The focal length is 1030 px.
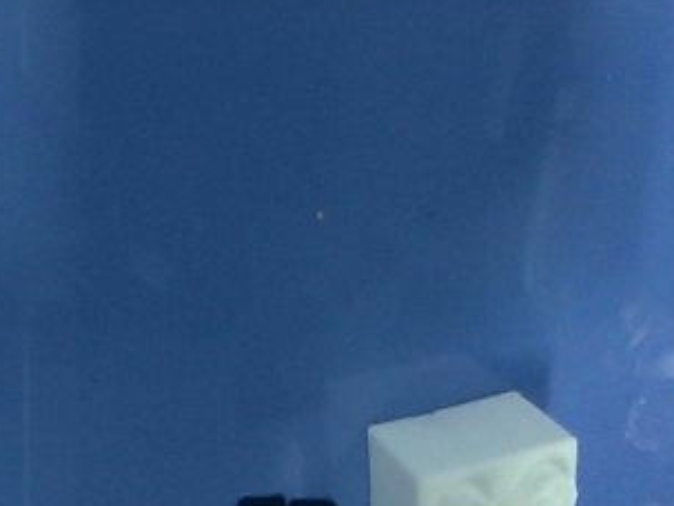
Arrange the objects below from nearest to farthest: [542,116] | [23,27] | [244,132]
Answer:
[23,27]
[244,132]
[542,116]

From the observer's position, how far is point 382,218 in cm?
18.3

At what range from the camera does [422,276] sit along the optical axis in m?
0.191

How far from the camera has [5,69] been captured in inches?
5.82

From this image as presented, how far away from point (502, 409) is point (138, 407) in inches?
2.73

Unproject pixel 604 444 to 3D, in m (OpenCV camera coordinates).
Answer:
(0.054, 0.039, 0.223)

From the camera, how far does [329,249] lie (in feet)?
0.594

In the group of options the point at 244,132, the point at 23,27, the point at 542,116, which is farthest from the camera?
the point at 542,116

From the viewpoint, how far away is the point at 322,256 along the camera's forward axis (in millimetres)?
181

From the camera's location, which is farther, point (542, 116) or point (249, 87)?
point (542, 116)

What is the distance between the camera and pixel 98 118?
0.156m

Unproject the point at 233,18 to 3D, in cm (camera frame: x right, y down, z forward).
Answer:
(-1.6, -3.7, 16.0)

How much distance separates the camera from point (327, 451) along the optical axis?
19.5 cm

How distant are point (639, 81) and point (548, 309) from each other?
4.6 cm

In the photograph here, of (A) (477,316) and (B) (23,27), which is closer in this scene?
(B) (23,27)

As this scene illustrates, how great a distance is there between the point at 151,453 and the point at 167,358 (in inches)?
0.71

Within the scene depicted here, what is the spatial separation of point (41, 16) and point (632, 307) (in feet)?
0.425

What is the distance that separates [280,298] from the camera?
18.0 cm

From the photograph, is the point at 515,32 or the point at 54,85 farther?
the point at 515,32

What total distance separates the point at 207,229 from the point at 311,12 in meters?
0.039

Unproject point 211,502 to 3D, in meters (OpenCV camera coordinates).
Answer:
(-0.023, 0.045, 0.188)

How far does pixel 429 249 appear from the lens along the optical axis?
190 millimetres
